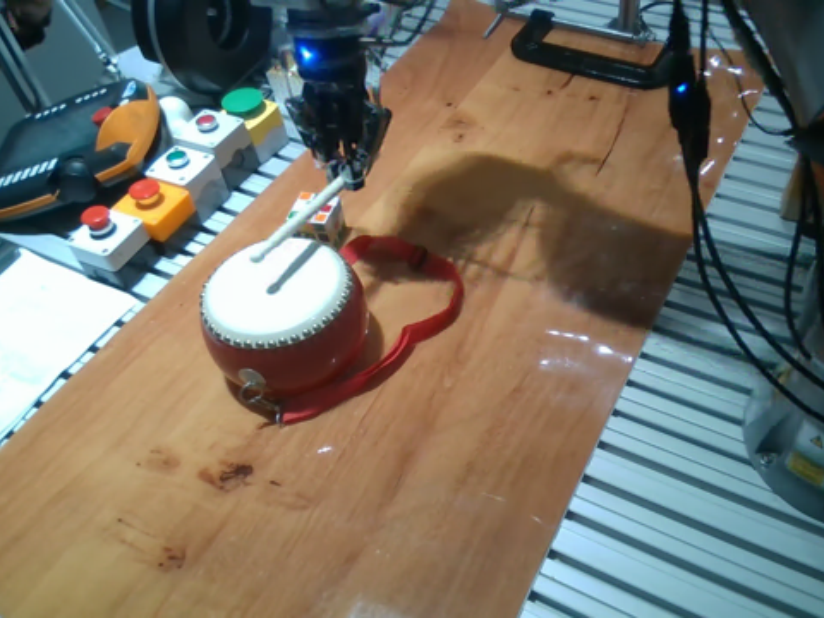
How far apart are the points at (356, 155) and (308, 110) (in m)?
0.081
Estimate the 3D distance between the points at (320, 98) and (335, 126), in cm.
3.5
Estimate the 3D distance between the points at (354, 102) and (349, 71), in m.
0.033
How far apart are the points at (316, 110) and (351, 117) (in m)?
0.042
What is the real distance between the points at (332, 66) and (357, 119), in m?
0.069
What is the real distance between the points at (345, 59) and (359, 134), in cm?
9.2
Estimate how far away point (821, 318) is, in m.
0.703
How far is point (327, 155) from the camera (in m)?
0.921
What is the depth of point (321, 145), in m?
0.910
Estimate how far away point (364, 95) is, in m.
0.870
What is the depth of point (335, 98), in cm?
87.1
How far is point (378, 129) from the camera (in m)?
0.879
